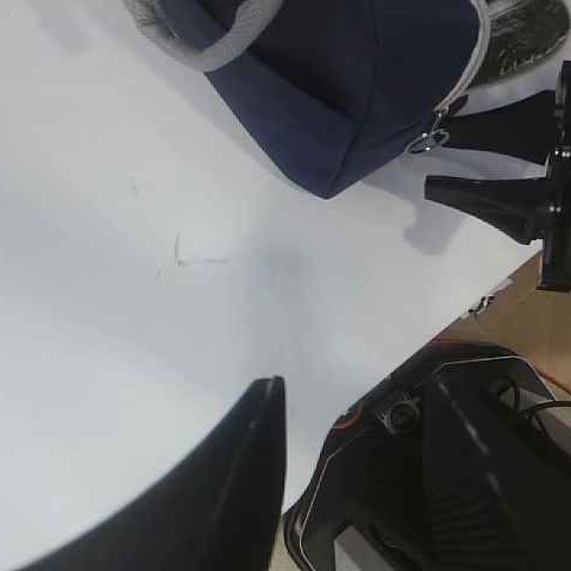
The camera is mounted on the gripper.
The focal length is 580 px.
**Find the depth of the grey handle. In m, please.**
0.309 meters

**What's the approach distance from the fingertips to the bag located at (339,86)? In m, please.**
0.182 meters

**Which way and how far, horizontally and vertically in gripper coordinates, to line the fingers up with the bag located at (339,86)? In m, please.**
0.007 meters left; 0.053 meters up

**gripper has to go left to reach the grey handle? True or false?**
true

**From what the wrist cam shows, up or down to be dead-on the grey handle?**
up

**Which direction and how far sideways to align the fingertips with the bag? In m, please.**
0.007 meters left

